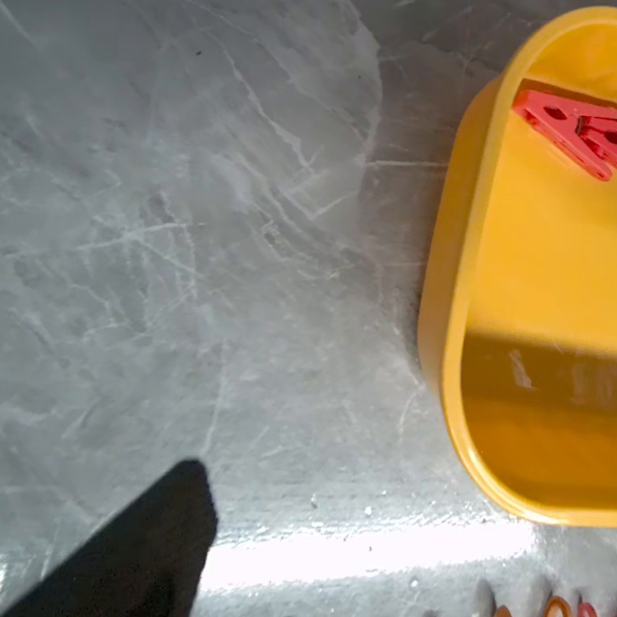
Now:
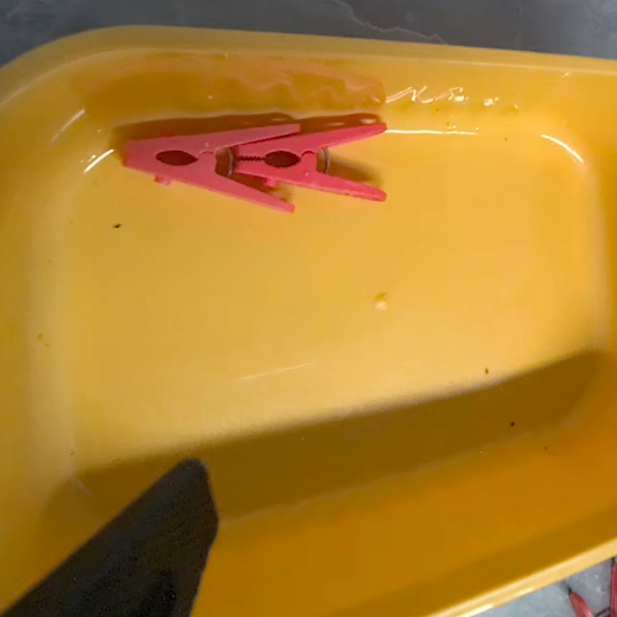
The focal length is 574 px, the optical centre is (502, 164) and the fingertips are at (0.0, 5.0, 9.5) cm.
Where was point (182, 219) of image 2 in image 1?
[539, 160]
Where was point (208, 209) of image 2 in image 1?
[555, 158]
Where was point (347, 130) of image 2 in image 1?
out of view
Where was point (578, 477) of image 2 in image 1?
out of view
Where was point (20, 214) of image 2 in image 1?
[492, 126]
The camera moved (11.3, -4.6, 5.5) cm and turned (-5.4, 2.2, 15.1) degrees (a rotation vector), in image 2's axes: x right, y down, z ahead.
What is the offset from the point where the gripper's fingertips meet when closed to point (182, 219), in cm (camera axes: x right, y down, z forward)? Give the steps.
Same point in image 1: (539, 160)
Lens distortion: small
Corrected for the turn = (539, 160) rotated by (5.4, -2.2, -15.1) degrees = (508, 100)
Parallax in x = 508 - 182 = 326 px
Pixels from centre = 508 - 502 = 6 px
Depth = (focal length * move right - pixels from centre * move ahead) / parallax = (574 * 11.3 - 6 * 5.5) / 326 = (6486.2 - 33) / 326 = 6453.2 / 326 = 19.8 cm
Right of the camera = (x - centre x) * depth / focal length = (182 - 502) * 19.8 / 574 = -11.0 cm
Down from the camera = (y - centre y) * depth / focal length = (219 - 164) * 19.8 / 574 = 1.9 cm
Offset = (right, down, depth) - fingertips = (-11.0, 1.9, 19.8) - (0.0, 5.0, 9.5) = (-11.0, -3.1, 10.3) cm
Between the fingers? no
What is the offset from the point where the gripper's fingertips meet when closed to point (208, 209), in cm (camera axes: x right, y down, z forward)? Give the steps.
Same point in image 1: (555, 158)
Lens distortion: small
Corrected for the turn = (555, 158) rotated by (5.4, -2.2, -15.1) degrees = (523, 94)
Parallax in x = 523 - 208 = 315 px
Pixels from centre = 523 - 502 = 21 px
Depth = (focal length * move right - pixels from centre * move ahead) / parallax = (574 * 11.3 - 21 * 5.5) / 315 = (6486.2 - 115.5) / 315 = 6370.7 / 315 = 20.2 cm
Right of the camera = (x - centre x) * depth / focal length = (208 - 502) * 20.2 / 574 = -10.3 cm
Down from the camera = (y - centre y) * depth / focal length = (209 - 164) * 20.2 / 574 = 1.6 cm
Offset = (right, down, depth) - fingertips = (-10.3, 1.6, 20.2) - (0.0, 5.0, 9.5) = (-10.3, -3.4, 10.7) cm
Between the fingers? no
